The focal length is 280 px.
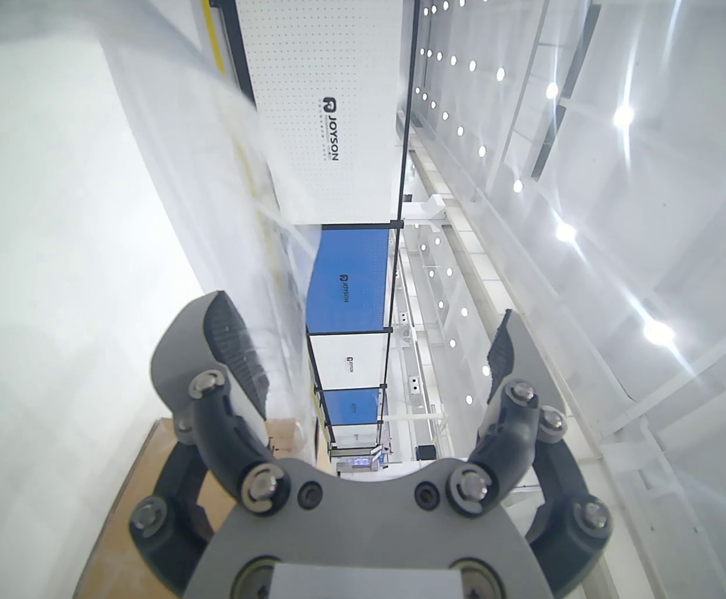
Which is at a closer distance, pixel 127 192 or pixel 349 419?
pixel 127 192

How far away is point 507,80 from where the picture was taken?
8.979m

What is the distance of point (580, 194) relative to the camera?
7494 mm

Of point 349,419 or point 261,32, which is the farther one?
point 349,419

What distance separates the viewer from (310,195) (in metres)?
2.264

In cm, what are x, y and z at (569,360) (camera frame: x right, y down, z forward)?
(636.8, 189.4, 821.7)

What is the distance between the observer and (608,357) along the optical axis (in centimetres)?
719.1

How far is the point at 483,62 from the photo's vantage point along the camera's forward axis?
32.158 feet

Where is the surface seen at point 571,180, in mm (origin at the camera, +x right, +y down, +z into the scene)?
(6089, -3504, 7724)

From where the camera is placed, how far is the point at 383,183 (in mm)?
2224

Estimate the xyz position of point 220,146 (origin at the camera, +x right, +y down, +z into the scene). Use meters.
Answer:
(-0.832, -0.892, 1.603)

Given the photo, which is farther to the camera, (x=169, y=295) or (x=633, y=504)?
(x=633, y=504)

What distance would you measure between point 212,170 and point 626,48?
933.6 centimetres

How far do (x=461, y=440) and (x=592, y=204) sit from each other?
805.8 cm

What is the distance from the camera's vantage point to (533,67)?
8029 millimetres

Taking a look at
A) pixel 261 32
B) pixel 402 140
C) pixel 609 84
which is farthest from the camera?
pixel 609 84

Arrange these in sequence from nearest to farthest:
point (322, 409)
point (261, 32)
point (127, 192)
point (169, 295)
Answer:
point (127, 192) → point (169, 295) → point (261, 32) → point (322, 409)

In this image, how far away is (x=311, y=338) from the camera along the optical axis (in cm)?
357.7

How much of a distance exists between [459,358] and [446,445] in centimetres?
324.8

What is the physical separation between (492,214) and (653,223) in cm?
548.4

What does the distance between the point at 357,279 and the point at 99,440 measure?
2751mm

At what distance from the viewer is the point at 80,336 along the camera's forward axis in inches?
7.72

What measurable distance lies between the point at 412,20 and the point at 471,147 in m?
12.089
